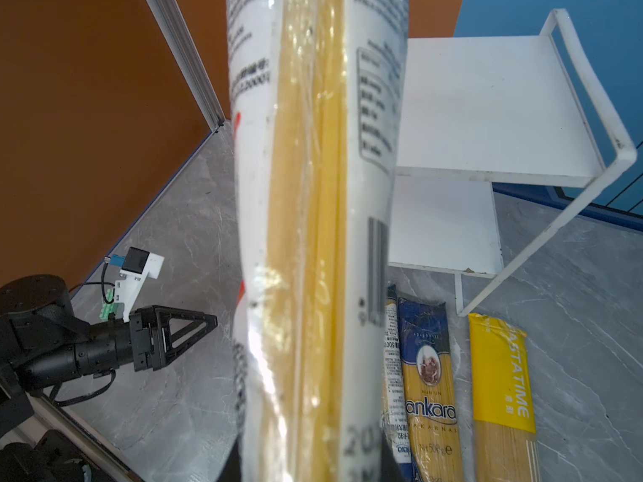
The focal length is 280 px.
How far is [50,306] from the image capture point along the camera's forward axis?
28.9cm

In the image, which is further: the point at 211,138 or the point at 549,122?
the point at 211,138

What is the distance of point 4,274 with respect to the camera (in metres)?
0.534

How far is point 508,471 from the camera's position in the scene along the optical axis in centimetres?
38.1

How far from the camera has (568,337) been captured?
0.478m

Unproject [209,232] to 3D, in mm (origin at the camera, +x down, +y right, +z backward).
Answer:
(-18, -259, -651)

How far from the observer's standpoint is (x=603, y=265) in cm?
52.9

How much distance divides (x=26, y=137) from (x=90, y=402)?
46.2 cm

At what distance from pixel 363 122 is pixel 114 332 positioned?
1.344ft

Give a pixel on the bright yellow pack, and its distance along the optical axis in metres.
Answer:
(500, 386), 0.426 metres

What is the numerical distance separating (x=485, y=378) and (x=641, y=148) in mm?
435

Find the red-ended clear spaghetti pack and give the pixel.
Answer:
[307, 211]

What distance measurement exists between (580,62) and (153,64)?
0.783 metres

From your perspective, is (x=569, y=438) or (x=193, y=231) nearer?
(x=569, y=438)

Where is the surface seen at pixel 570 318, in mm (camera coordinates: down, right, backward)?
(124, 423, -492)

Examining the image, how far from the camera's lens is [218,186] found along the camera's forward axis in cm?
71.5

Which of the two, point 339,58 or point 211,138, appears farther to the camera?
point 211,138

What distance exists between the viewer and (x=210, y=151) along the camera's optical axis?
77.9 centimetres

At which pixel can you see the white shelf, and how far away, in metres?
(491, 102), 0.275 metres

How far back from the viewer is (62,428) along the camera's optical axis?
486 millimetres

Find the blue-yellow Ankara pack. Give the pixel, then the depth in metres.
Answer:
(430, 394), 0.431 metres
